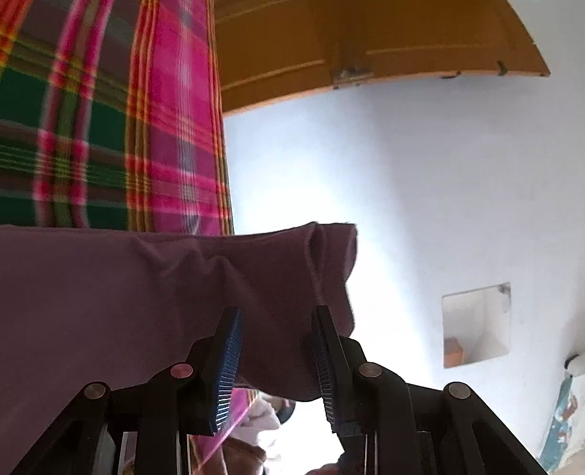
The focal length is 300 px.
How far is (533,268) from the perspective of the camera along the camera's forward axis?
1.23 m

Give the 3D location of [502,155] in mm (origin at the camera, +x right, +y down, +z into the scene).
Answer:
(1118, -431, 1227)

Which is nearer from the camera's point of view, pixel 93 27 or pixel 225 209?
pixel 93 27

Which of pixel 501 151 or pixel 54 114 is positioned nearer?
pixel 54 114

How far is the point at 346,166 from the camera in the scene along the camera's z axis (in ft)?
4.67

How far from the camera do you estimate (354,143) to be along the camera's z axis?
55.28 inches

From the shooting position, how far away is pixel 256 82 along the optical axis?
1.26m

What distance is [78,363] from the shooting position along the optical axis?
0.10m

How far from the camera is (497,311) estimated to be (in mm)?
1330

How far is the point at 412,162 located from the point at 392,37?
24.85 inches

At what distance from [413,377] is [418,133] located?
1282 millimetres

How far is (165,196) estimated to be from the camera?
0.21m

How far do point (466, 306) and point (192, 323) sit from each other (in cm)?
161.9

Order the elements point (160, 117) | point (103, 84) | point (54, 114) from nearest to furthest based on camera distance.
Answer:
point (54, 114) → point (103, 84) → point (160, 117)

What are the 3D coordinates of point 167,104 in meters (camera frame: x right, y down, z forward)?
(-0.105, -0.113, 0.218)

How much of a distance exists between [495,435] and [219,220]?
0.28m

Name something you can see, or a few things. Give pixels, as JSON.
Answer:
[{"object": "garment", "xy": [92, 292]}]

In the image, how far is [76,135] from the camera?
12.8cm
